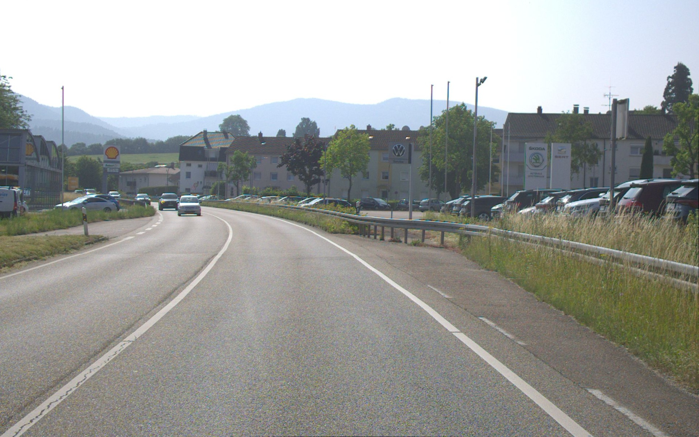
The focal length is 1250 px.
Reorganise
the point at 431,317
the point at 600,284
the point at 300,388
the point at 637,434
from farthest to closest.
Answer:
the point at 600,284 → the point at 431,317 → the point at 300,388 → the point at 637,434

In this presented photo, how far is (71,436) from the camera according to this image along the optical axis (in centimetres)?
799

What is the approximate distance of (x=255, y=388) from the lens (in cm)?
1009

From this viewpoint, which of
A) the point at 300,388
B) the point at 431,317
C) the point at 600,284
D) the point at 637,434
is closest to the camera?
the point at 637,434

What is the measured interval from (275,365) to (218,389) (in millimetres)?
1547

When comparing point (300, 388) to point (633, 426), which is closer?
point (633, 426)

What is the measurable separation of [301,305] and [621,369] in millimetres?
6990

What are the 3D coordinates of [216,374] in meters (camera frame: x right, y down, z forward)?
(-1.14, 1.39, 10.85)

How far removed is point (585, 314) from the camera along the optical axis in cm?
1674

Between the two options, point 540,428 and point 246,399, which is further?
point 246,399

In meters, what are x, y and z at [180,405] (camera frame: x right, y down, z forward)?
(-1.24, 1.42, 9.28)

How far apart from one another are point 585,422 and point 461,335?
216 inches

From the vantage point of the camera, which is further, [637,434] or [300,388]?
[300,388]

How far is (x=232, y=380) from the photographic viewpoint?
10.5 metres

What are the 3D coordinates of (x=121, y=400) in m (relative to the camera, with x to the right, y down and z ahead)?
(-1.70, 1.40, 9.42)

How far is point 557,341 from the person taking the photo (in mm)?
13902

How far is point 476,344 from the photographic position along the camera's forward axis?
43.5ft

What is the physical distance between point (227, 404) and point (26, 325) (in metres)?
6.47

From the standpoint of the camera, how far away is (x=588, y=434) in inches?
324

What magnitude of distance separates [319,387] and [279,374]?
89 centimetres

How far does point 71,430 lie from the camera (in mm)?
8207

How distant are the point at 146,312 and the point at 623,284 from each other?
6.26 metres

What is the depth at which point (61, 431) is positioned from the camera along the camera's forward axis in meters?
8.18
